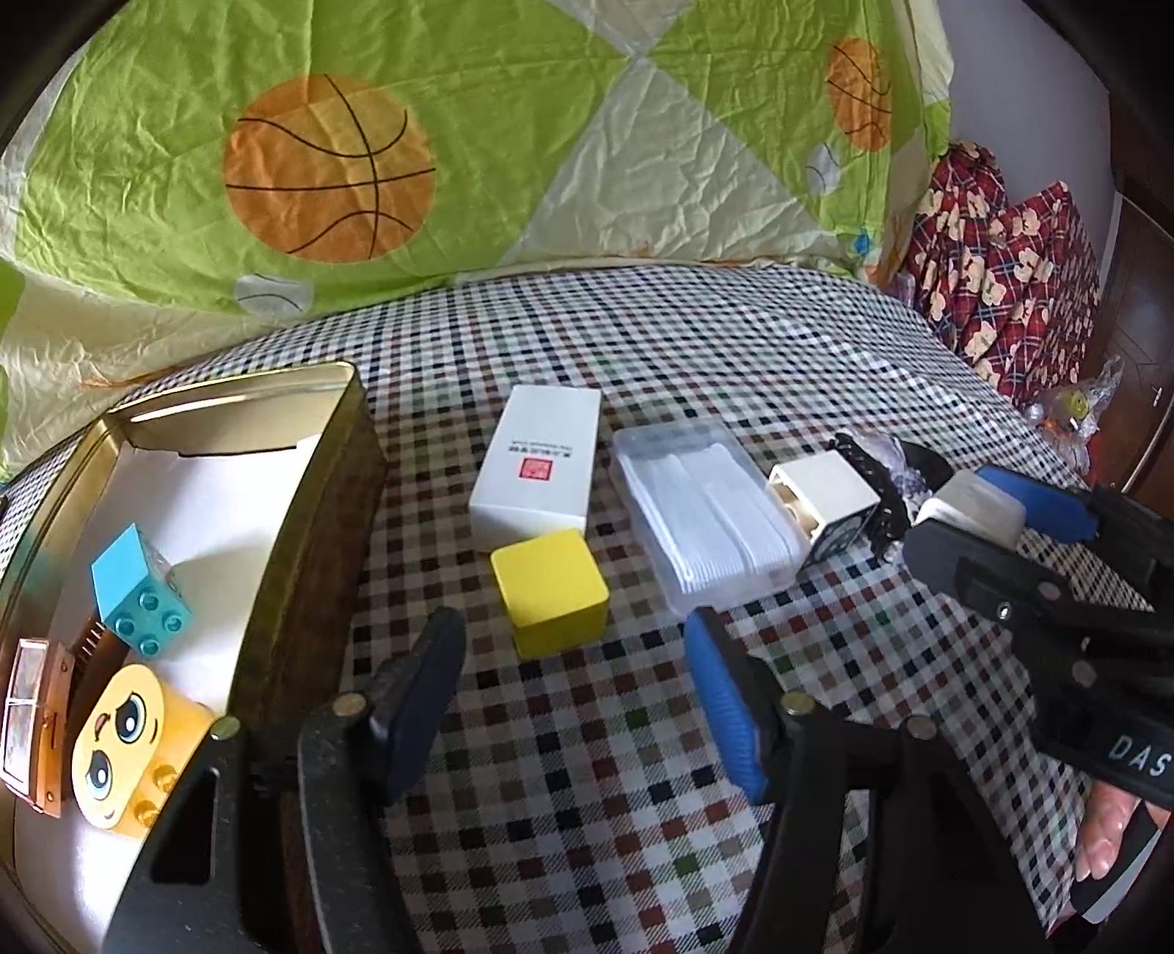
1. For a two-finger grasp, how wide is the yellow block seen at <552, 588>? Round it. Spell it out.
one inch
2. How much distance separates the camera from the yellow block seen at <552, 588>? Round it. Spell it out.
five inches
